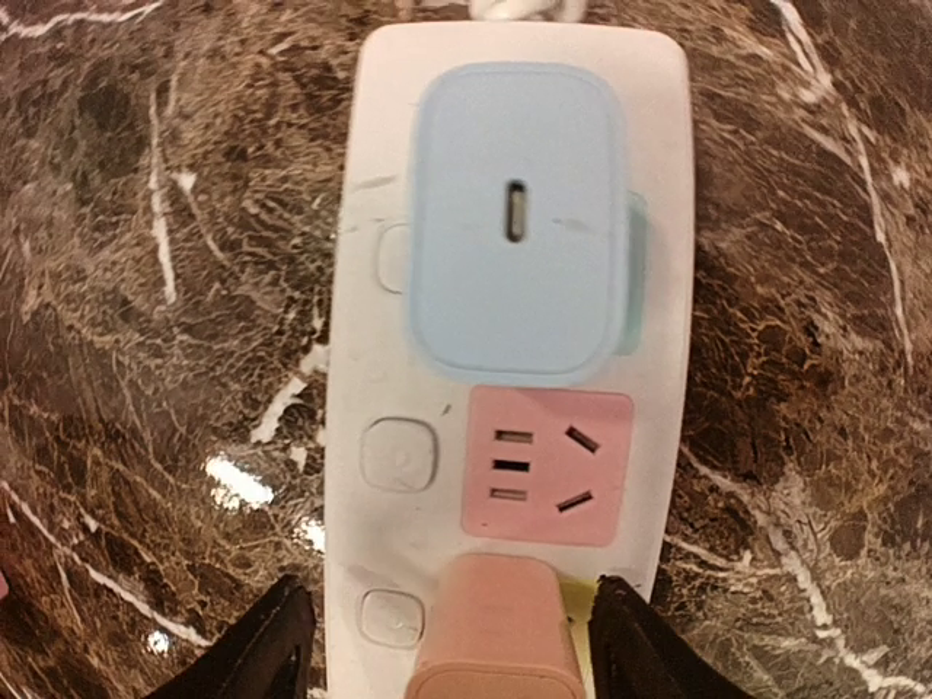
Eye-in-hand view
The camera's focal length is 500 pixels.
Operator: Judging by the photo, are the gripper fingertips left of the white power strip or right of it?
(A) right (B) left
Robot: (A) right
Operator: Straight-line check: does the pink socket lie more than 7 centimetres from the fingertips?
(A) Yes (B) No
Robot: (B) No
Operator: When the plug is moved over to the white power strip, does it end up farther from the camera or closer to it?
(A) closer (B) farther
Robot: (B) farther
Operator: To bring the plug over to the white power strip, does the robot need to move it down or up in the image?
(A) up (B) down
Robot: (A) up
